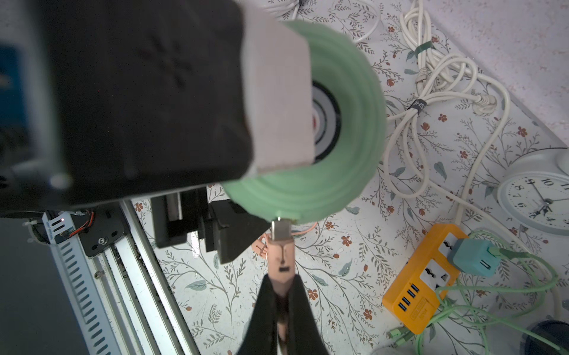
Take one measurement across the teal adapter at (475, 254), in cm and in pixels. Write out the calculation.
True span ≈ 4.6 cm
Edge pixels: (470, 273), (479, 239)
Apparent span = √((479 - 470)² + (273 - 239)²) = 35 px
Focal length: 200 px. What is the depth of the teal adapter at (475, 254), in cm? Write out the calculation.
Distance from the camera = focal length × true span / apparent span = 200 × 4.6 / 35 = 26.3 cm
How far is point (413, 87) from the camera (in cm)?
40.2
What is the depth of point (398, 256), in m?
0.328
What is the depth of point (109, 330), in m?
0.308
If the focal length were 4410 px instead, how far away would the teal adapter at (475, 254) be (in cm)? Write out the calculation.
Distance from the camera = focal length × true span / apparent span = 4410 × 4.6 / 35 = 579.6 cm
